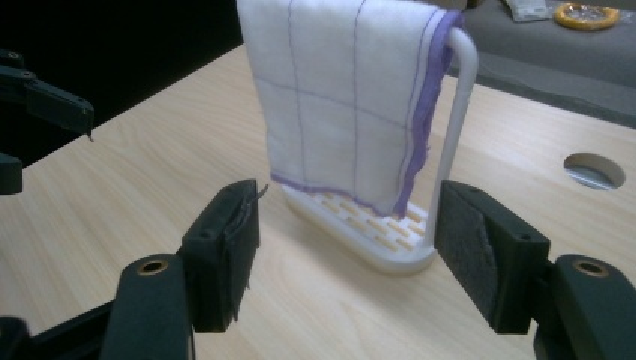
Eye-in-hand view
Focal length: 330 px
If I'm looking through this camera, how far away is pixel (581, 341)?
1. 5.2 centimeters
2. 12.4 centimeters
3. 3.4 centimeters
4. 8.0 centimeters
1
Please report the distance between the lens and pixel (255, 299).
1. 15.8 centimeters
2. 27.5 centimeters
2
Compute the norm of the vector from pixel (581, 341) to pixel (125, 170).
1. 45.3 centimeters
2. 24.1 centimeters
1
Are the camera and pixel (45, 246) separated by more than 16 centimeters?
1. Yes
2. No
1
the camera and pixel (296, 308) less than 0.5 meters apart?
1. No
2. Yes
2
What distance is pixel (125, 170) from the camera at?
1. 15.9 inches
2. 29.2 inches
1
